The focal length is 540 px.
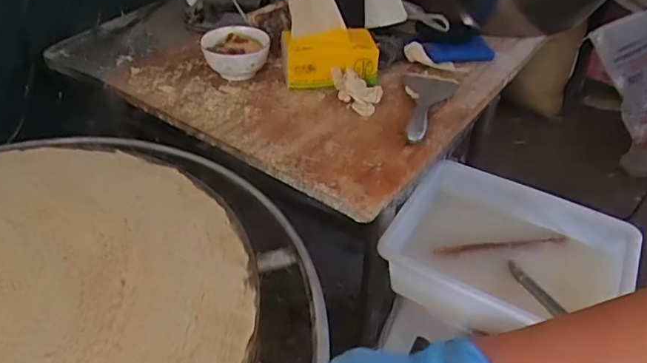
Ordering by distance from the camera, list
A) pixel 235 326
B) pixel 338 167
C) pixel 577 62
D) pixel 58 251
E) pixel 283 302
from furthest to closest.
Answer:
pixel 577 62, pixel 283 302, pixel 338 167, pixel 58 251, pixel 235 326

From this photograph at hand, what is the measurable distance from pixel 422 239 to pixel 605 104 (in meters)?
1.20

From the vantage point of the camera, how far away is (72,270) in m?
0.60

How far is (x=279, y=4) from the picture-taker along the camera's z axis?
1.10 metres

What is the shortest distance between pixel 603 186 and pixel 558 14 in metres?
0.64

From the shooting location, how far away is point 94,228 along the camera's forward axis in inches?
25.69

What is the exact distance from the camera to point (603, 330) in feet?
1.19

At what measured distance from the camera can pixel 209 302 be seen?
56.4 centimetres

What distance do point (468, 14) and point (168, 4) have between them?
0.65 meters

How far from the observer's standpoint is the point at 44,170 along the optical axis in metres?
0.73

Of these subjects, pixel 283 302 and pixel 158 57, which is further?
pixel 283 302

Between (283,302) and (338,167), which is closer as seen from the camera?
(338,167)

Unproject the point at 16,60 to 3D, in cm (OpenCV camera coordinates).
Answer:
(-64.4, -25.4, 114.0)

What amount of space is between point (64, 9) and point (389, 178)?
2.820 ft

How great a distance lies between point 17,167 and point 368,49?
1.890 feet

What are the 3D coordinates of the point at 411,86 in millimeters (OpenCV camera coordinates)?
(156, -167, 937)

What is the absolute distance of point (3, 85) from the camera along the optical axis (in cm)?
114.4

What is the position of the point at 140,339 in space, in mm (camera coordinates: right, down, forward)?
(-179, 155, 529)

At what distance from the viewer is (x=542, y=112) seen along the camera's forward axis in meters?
1.71

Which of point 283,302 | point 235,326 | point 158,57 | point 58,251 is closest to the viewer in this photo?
point 235,326

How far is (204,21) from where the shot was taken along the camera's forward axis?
1174 mm

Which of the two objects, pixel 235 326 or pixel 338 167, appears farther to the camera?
pixel 338 167

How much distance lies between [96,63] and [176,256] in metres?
0.64
